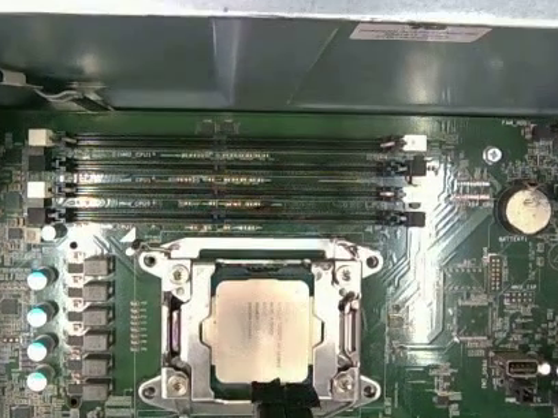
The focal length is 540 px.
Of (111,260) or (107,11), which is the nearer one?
(107,11)

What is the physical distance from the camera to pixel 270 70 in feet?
0.54

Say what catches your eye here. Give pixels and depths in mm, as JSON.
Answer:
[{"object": "socket", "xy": [173, 328], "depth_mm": 227}, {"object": "cpu", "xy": [263, 325], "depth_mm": 226}]

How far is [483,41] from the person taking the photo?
13.2 centimetres

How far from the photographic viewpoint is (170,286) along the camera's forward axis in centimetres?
22.6

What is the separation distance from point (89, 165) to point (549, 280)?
0.679 feet

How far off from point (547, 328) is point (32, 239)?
229 mm

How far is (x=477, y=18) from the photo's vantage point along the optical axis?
3.30 inches

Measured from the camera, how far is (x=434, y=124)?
23.9 cm

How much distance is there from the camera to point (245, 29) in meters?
0.13

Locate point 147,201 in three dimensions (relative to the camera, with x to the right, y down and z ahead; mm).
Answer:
(-56, -3, 227)

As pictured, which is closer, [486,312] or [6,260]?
[6,260]

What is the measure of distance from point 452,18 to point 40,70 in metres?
0.14

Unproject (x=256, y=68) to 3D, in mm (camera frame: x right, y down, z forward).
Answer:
(-7, -43, 164)

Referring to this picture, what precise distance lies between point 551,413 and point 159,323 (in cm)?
18.0

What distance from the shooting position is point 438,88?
18.5cm

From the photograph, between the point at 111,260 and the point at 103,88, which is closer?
the point at 103,88

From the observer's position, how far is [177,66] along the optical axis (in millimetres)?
165
